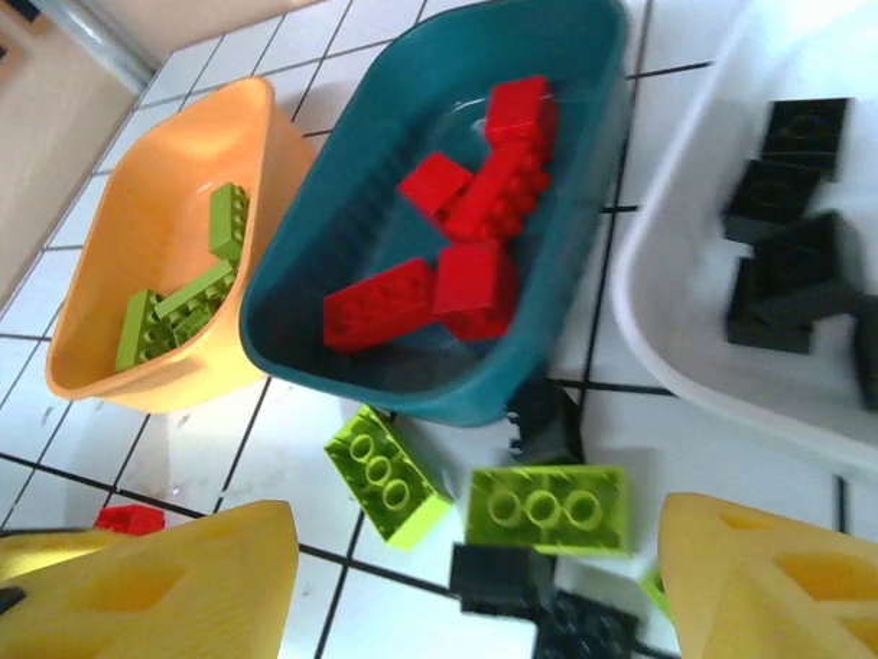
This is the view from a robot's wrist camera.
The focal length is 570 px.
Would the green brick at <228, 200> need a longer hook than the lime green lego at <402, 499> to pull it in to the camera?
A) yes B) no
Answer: A)
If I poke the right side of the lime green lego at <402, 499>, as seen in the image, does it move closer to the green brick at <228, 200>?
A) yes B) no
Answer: A)
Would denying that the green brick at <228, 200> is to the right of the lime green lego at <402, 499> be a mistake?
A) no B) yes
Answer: A)
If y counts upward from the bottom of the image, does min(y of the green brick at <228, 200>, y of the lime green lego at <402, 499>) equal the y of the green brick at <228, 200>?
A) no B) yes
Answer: A)
